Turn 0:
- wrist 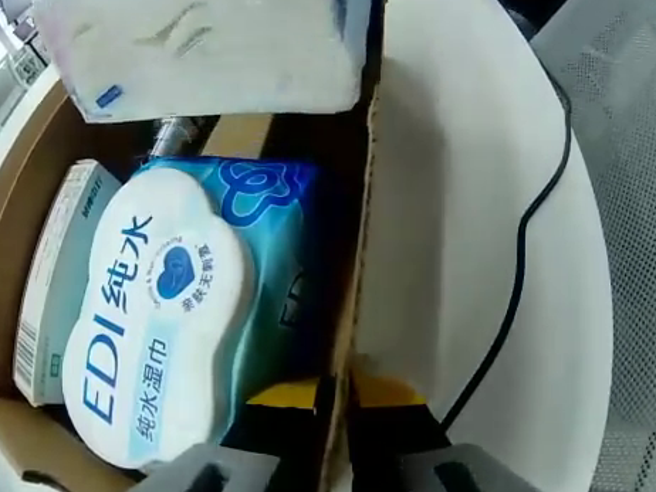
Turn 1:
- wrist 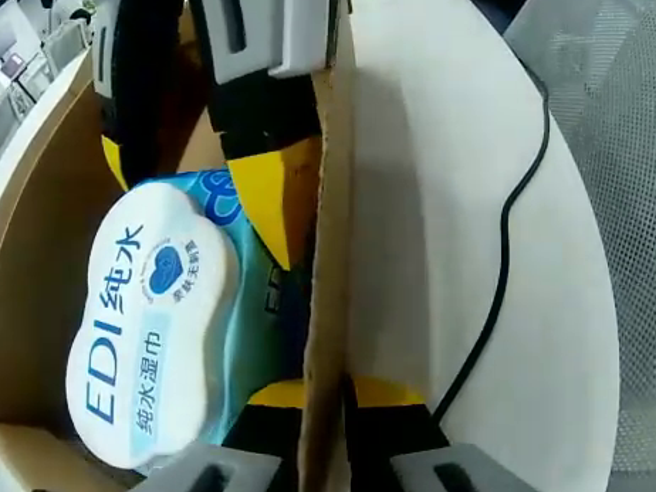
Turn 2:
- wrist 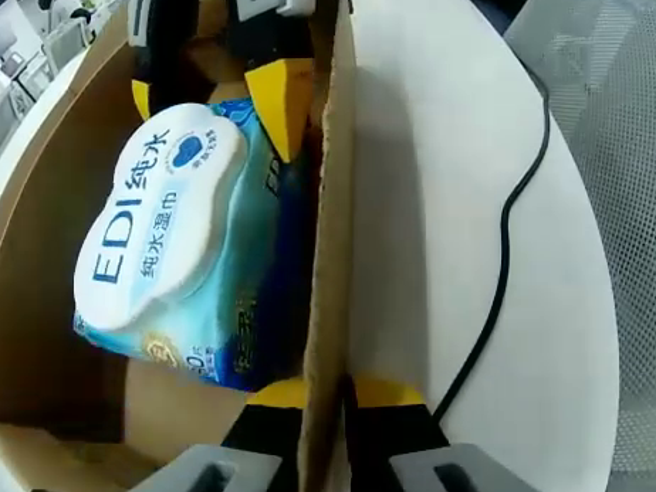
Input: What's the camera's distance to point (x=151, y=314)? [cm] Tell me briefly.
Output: Close to 8.5 centimeters.
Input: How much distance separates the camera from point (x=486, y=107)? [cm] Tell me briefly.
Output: Approximately 17.1 centimeters.
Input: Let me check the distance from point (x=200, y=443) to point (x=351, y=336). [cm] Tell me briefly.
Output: The distance is about 9.2 centimeters.
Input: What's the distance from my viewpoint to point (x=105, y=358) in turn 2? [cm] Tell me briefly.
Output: Close to 12.8 centimeters.
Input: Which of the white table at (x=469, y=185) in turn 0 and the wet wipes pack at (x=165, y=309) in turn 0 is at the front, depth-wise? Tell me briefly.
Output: The wet wipes pack is nearer.
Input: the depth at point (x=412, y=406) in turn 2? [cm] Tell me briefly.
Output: I'd estimate 7.6 centimeters.
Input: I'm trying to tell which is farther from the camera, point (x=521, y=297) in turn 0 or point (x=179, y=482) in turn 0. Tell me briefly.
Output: My answer is point (x=521, y=297) in turn 0.
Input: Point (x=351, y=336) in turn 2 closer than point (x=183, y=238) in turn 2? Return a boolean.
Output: False
